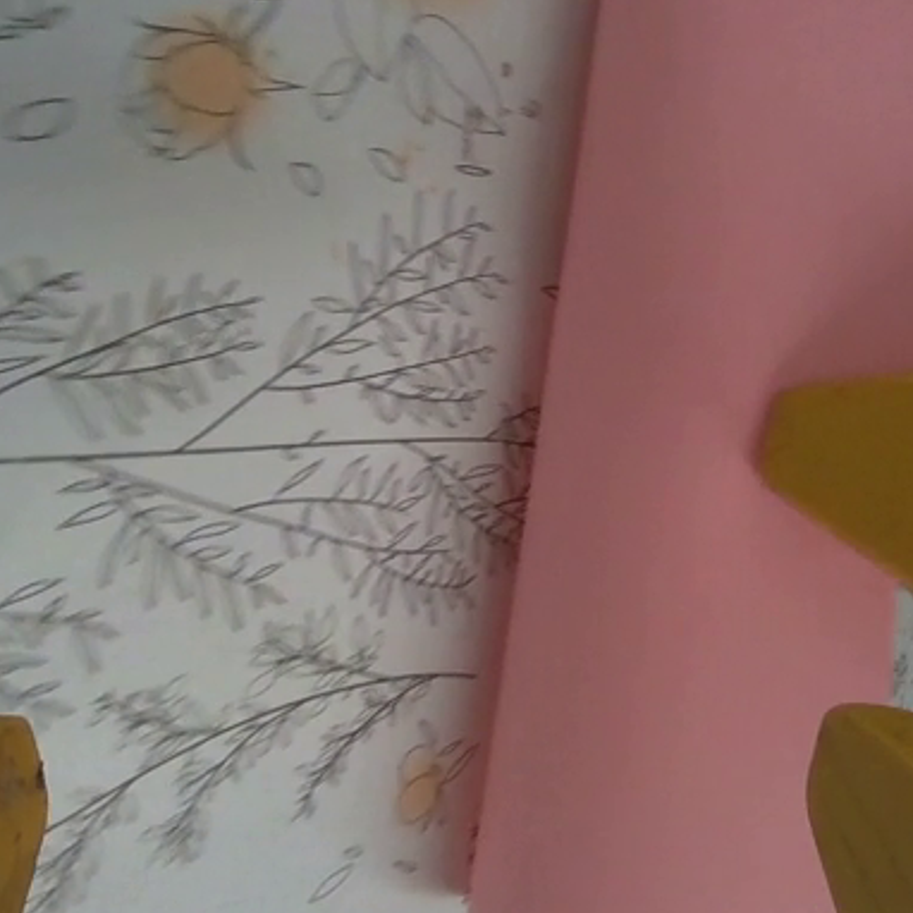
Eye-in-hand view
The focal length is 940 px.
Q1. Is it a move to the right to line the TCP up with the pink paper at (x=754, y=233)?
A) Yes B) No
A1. A)

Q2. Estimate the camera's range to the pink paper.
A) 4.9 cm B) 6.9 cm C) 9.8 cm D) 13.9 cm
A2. D)

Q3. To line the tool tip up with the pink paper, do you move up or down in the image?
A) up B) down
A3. A)

